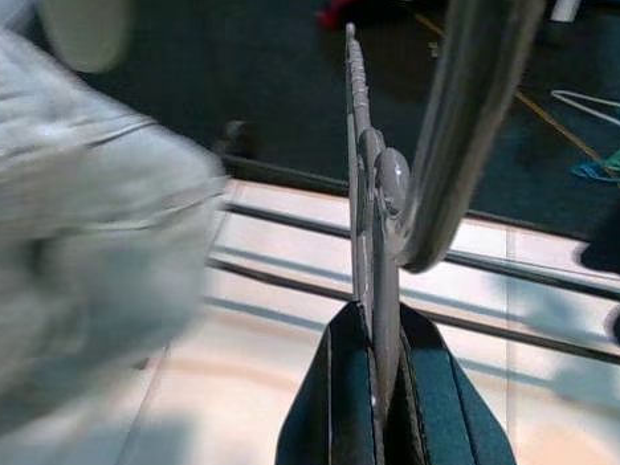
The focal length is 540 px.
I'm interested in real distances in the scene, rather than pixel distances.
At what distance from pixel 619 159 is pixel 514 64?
129.2cm

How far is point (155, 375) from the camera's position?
0.863m

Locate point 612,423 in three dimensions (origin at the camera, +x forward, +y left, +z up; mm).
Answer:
(802, -465, -293)

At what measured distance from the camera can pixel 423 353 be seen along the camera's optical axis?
0.081 meters

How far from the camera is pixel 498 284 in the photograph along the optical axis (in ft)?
3.159

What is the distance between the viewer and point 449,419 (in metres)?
0.070

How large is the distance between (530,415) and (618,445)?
132 millimetres

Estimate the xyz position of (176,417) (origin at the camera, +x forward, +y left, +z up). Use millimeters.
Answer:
(822, 202, -282)

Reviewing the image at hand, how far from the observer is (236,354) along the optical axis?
88.0 cm

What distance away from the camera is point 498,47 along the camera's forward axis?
0.063 meters

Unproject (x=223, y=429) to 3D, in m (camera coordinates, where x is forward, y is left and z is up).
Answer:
(0.807, 0.130, -0.296)

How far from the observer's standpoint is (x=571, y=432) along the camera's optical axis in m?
0.791

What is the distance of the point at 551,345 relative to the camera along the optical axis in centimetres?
84.7

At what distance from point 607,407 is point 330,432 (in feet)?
3.002

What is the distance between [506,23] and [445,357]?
4.8 cm

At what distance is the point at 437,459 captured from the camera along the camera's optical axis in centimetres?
6.5
